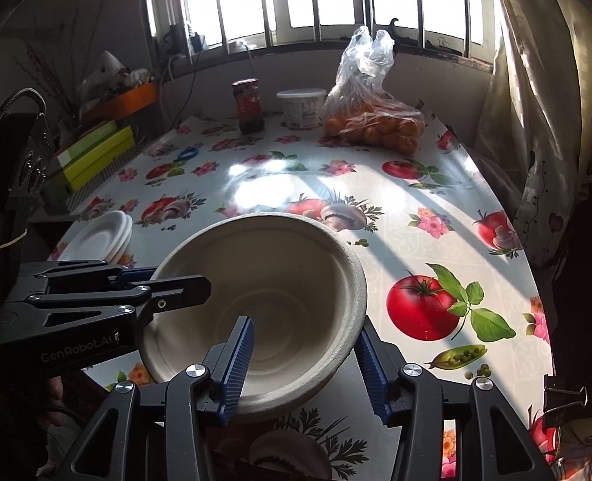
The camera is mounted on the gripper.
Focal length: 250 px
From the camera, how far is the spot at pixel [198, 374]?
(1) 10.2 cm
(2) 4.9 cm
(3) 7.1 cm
3
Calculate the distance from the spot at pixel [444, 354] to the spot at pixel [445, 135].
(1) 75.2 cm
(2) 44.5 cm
2
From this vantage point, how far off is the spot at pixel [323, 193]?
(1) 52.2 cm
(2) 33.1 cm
2
